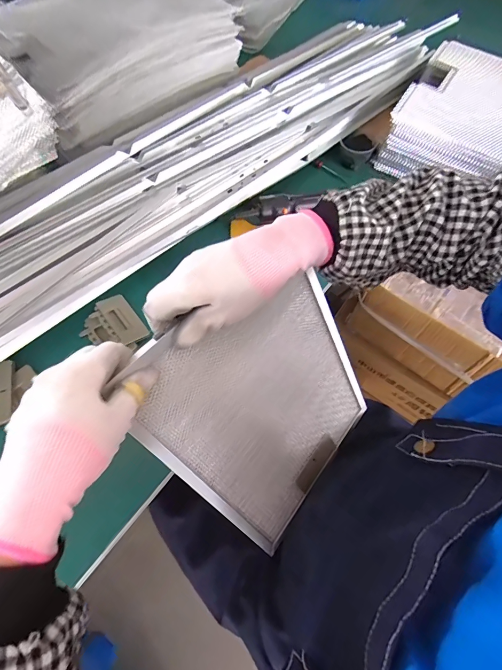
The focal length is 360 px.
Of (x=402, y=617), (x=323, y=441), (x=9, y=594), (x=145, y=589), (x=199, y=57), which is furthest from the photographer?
(x=145, y=589)

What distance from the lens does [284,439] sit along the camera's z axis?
0.464 metres

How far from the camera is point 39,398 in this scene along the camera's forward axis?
240 mm

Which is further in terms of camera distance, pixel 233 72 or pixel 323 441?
pixel 233 72

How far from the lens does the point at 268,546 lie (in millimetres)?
476

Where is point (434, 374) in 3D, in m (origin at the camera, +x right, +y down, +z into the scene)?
(0.366, 0.078, 0.716)

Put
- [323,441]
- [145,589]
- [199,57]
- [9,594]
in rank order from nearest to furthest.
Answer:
[9,594]
[323,441]
[199,57]
[145,589]

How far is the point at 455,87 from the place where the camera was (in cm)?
59.2

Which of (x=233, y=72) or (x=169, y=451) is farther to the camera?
(x=233, y=72)

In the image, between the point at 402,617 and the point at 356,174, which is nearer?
the point at 402,617

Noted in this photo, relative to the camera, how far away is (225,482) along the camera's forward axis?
405mm

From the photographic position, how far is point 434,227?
307mm

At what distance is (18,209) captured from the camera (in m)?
0.509

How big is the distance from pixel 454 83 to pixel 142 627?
1.485 meters

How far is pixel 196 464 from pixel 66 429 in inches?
6.81

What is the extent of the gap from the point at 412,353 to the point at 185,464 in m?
0.537

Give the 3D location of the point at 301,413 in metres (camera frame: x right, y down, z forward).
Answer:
(0.067, 0.104, 0.478)

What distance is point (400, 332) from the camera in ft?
2.346

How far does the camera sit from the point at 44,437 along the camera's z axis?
0.705ft

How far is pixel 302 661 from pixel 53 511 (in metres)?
0.193

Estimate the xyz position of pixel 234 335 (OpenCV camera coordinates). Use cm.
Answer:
(-1.7, 0.0, 36.6)

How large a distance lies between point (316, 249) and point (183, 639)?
1235 mm

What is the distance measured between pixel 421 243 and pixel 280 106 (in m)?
0.417
